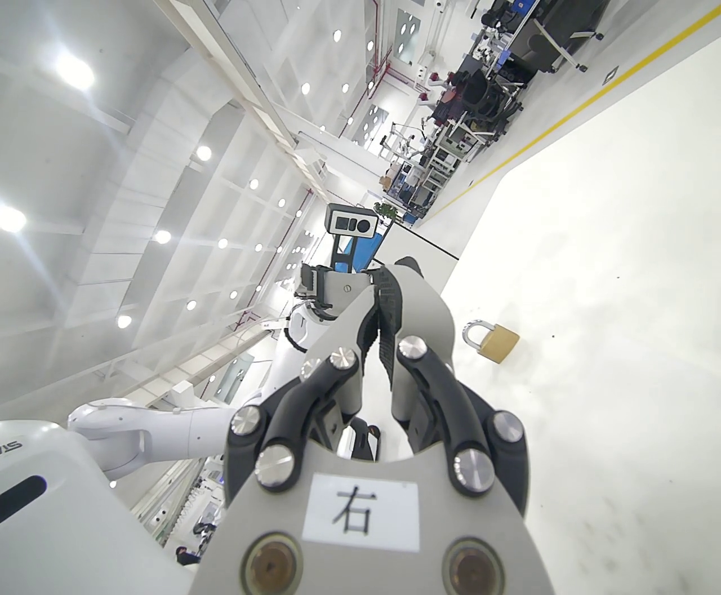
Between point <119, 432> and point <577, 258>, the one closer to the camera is point <577, 258>.
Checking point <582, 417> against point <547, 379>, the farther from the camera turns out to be point <547, 379>.
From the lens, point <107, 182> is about 3078 mm away.
